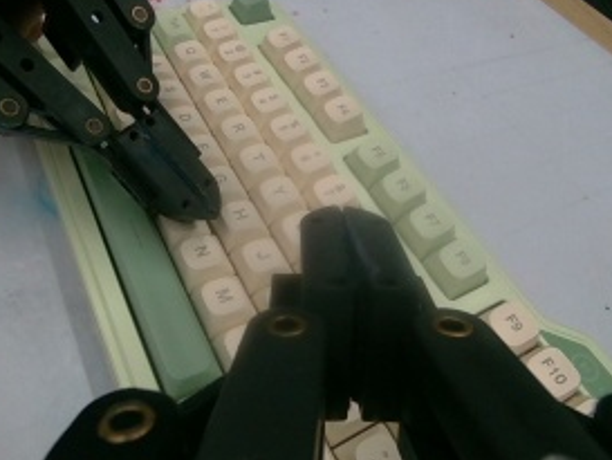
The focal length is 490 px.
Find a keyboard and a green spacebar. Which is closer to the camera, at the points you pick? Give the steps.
Keyboard: pixel (301, 153), depth ≈ 20.1 cm
Green spacebar: pixel (182, 357), depth ≈ 14.8 cm
Depths: 14.8 < 20.1
Closer: green spacebar
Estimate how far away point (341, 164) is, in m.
0.21
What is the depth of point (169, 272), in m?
0.17
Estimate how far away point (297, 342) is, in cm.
7.0
